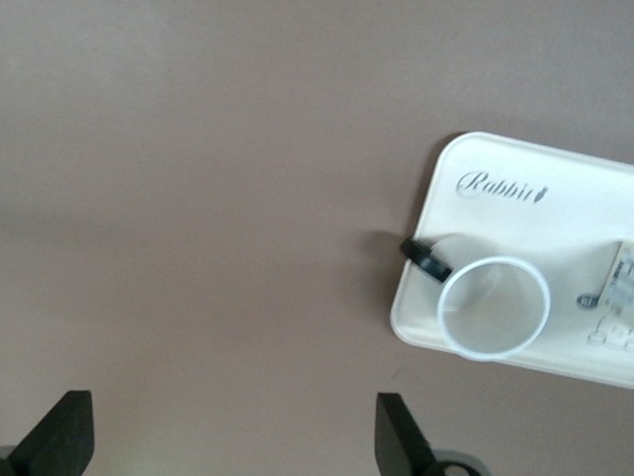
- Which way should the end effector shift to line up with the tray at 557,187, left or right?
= right
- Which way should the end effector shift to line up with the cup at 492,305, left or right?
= right
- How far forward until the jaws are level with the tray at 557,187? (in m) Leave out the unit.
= 0.308
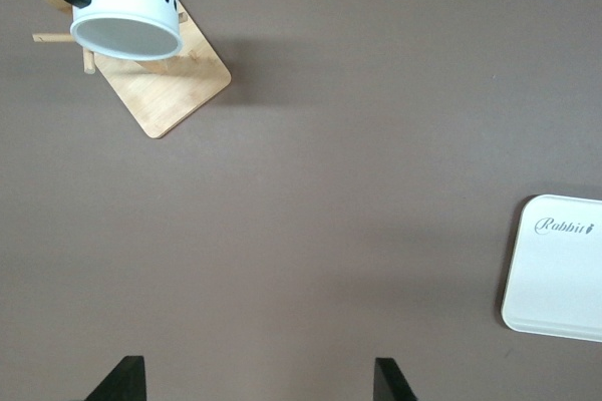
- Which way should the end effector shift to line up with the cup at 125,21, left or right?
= left
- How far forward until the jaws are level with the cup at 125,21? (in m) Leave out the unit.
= 0.183
